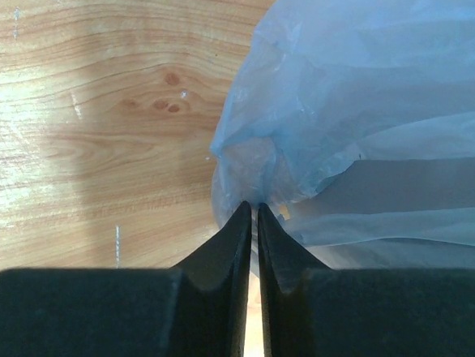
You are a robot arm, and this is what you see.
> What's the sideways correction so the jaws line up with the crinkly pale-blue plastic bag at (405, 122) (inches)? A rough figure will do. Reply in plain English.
I need to move sideways to line up with the crinkly pale-blue plastic bag at (405, 122), and the move is 3 in to the right.
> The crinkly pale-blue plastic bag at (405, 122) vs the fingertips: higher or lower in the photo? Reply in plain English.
The crinkly pale-blue plastic bag at (405, 122) is higher in the photo.
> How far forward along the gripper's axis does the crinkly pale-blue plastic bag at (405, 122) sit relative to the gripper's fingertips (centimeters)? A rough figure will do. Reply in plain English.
Depth-wise, along the approach, the crinkly pale-blue plastic bag at (405, 122) lies in front of the fingers by 7 cm.
